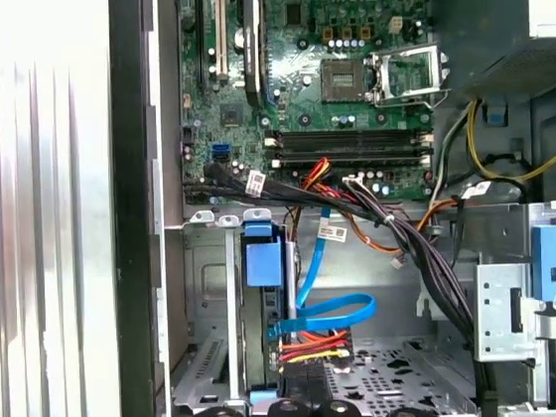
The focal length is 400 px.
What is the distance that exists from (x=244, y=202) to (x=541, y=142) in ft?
0.979

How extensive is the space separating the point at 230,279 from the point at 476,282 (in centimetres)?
15.3

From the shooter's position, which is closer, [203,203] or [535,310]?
[535,310]

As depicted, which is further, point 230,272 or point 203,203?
point 203,203

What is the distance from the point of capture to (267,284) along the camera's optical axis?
0.242 metres

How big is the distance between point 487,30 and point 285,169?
0.648ft

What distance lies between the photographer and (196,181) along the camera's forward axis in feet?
1.233

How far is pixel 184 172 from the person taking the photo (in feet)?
1.249

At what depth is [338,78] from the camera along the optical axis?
0.388 metres

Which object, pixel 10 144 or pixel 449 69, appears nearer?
pixel 449 69

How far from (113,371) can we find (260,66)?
0.329 m

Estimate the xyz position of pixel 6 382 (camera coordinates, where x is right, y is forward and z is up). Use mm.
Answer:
(-279, 395, -179)

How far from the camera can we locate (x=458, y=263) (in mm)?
323

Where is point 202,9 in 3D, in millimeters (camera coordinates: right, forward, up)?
(-73, 384, 191)

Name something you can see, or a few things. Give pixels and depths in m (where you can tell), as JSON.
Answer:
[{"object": "flat blue wire", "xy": [328, 316]}, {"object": "disk", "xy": [264, 264], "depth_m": 0.243}]

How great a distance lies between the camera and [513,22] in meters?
0.267

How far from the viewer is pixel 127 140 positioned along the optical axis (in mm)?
228

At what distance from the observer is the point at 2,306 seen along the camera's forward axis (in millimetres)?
396
